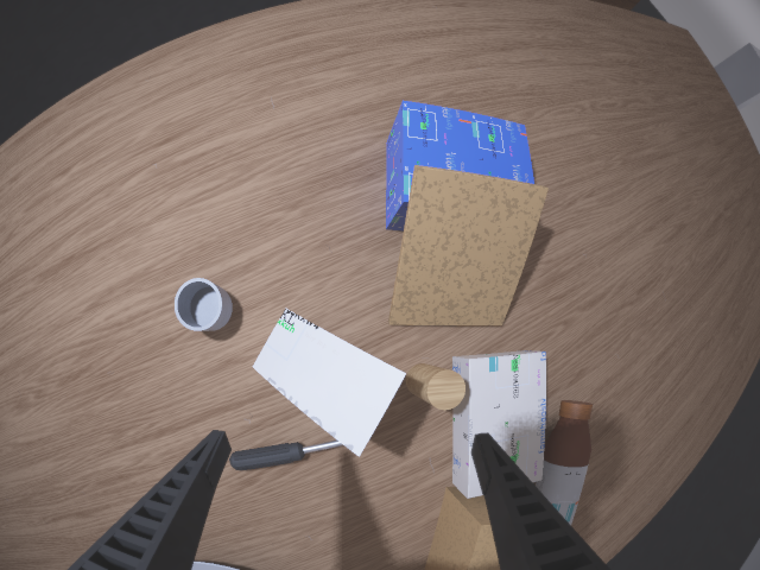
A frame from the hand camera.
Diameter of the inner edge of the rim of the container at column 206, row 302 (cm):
3.1
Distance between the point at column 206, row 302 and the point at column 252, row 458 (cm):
12.1
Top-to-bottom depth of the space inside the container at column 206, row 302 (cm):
2.6
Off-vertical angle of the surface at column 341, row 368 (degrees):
44
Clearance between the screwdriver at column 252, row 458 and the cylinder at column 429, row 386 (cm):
4.7
